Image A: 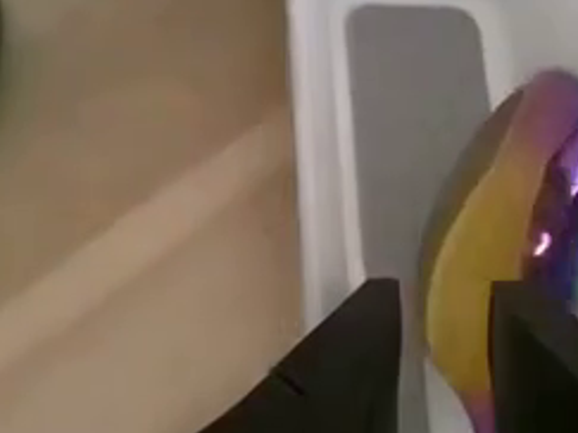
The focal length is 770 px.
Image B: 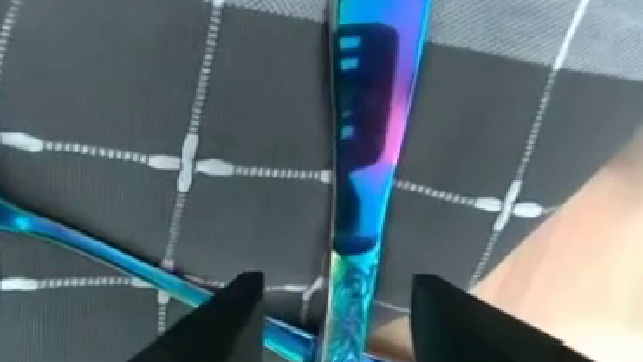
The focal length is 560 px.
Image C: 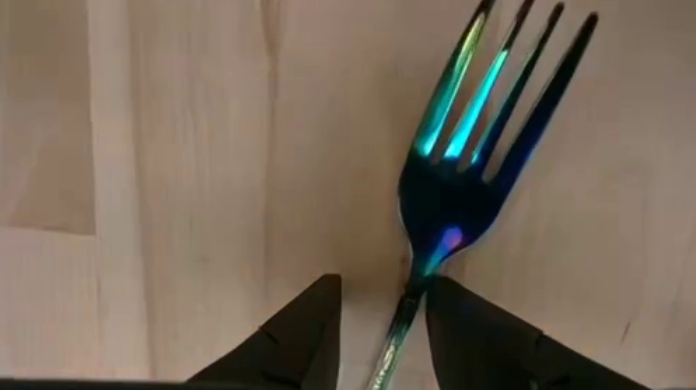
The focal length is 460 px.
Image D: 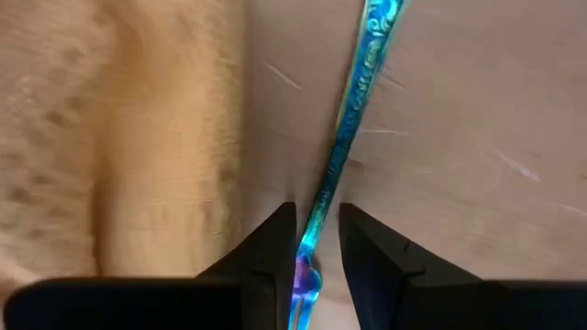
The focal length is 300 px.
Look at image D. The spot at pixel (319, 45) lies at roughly 0.097 m from the camera.
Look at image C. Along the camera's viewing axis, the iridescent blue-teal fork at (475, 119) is 0.098 m out.
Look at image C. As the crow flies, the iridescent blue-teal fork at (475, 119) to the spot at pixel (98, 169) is 0.088 m.
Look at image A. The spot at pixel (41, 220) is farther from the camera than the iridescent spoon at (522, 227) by 0.030 m.
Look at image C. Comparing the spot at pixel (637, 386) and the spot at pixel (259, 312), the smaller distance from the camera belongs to the spot at pixel (637, 386).
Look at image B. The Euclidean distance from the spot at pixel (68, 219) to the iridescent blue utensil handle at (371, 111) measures 0.063 m.
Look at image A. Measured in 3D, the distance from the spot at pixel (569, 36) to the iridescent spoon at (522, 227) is 0.049 m.
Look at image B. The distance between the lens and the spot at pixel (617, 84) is 0.127 m.
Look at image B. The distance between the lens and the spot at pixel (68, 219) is 0.107 m.
